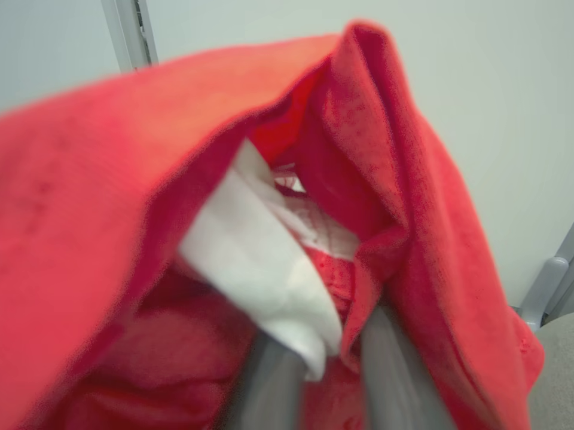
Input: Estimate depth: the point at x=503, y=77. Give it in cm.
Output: Approximately 43.1cm.
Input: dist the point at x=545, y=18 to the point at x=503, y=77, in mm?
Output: Approximately 90mm.
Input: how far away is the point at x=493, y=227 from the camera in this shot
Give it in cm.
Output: Approximately 55.4cm.
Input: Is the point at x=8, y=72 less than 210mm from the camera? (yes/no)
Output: No.
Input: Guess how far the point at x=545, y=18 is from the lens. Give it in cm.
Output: Approximately 37.1cm.
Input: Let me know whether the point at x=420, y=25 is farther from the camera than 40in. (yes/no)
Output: No.
